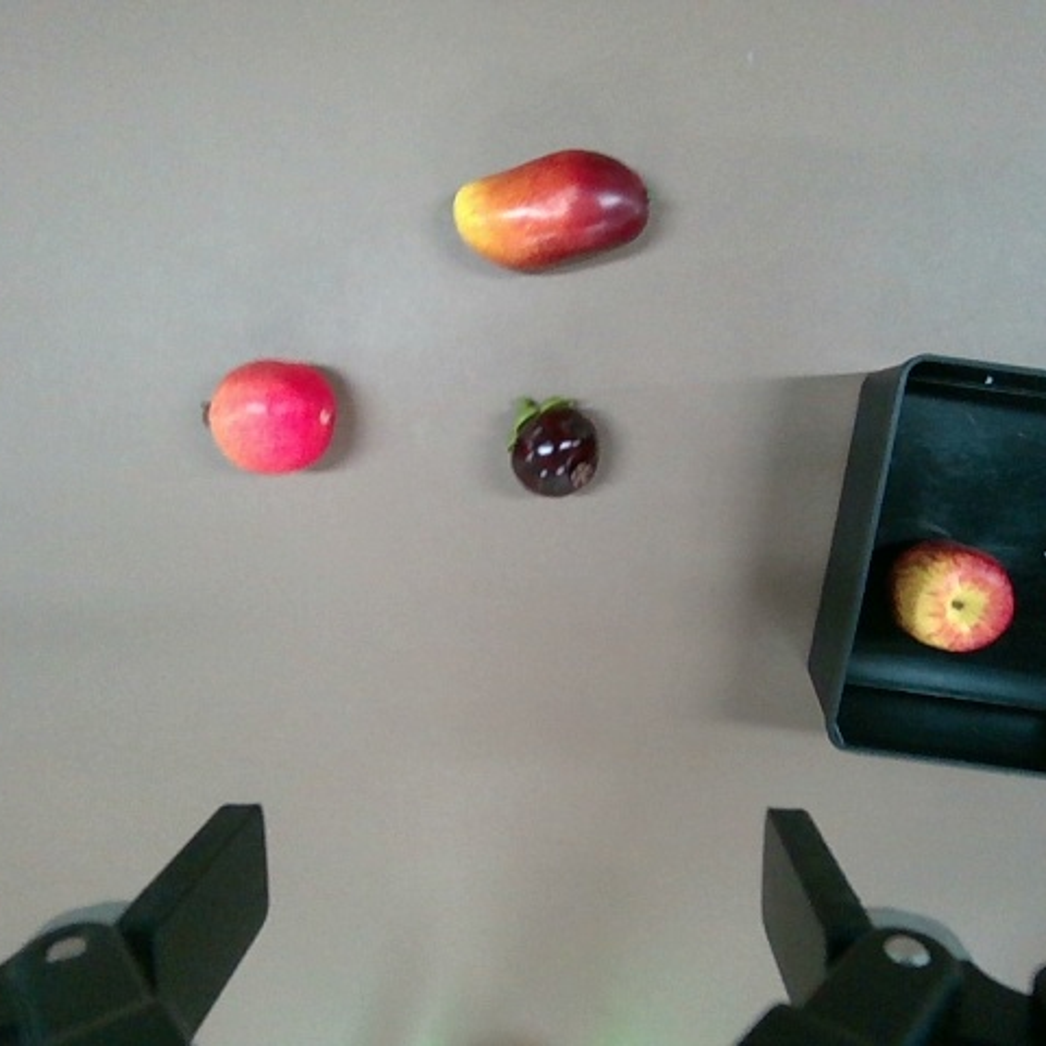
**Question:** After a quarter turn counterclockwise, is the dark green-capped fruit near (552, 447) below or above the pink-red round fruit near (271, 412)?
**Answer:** above

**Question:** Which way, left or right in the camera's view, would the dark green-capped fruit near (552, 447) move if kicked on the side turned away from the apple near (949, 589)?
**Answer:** right

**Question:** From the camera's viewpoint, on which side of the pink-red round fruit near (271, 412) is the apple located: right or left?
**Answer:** right

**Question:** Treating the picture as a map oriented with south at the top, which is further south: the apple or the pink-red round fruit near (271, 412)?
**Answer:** the pink-red round fruit

